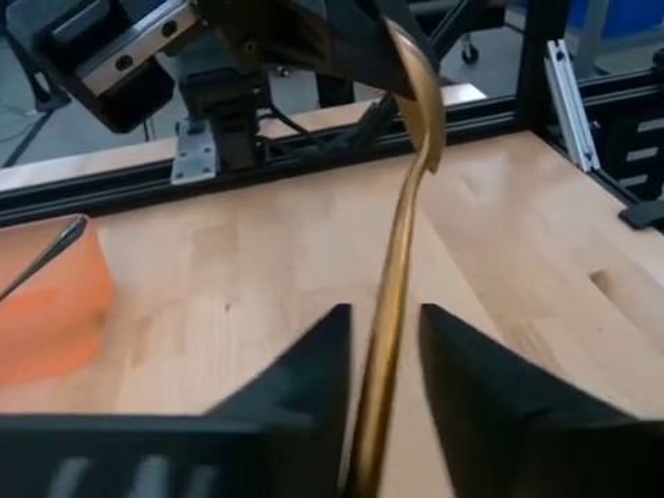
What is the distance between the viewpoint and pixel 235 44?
170 mm

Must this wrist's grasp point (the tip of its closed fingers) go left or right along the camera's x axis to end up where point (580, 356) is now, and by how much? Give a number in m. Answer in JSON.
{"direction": "right", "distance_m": 0.158}

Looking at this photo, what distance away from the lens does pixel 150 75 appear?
0.573 ft

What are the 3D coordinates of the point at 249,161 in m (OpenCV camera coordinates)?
(-0.095, -0.102, 0.524)

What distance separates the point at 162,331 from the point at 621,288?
369mm

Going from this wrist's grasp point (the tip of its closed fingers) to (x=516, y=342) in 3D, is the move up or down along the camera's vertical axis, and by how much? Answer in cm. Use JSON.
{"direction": "down", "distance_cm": 4.7}

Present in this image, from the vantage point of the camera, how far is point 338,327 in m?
0.090

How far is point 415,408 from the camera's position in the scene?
288 mm

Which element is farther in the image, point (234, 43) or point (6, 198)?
point (6, 198)

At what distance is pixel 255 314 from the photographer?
0.371 meters

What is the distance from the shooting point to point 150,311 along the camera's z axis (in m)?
0.389

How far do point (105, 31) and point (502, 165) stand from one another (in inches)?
17.37

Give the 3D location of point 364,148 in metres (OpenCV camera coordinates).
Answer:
(0.039, -0.119, 0.531)

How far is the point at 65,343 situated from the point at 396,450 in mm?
255

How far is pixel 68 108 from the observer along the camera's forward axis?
3.230 metres

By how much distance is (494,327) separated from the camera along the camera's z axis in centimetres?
33.0

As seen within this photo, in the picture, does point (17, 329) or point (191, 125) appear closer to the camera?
point (17, 329)

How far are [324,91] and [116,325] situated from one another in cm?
68.2

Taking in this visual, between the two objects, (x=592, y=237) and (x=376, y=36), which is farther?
(x=592, y=237)

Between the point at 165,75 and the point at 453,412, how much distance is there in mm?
165

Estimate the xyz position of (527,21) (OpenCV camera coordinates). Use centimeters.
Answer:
(21.7, -25.2, 48.8)

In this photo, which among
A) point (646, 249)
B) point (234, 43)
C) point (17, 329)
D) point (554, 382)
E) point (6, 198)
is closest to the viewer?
point (554, 382)

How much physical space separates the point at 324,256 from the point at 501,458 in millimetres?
355

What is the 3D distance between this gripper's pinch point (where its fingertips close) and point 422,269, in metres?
0.287

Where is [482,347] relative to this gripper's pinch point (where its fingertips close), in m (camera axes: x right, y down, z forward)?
(0.013, -0.002, -0.030)

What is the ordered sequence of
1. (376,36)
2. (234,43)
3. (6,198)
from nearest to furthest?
(376,36)
(234,43)
(6,198)

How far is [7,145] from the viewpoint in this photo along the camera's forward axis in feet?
9.282
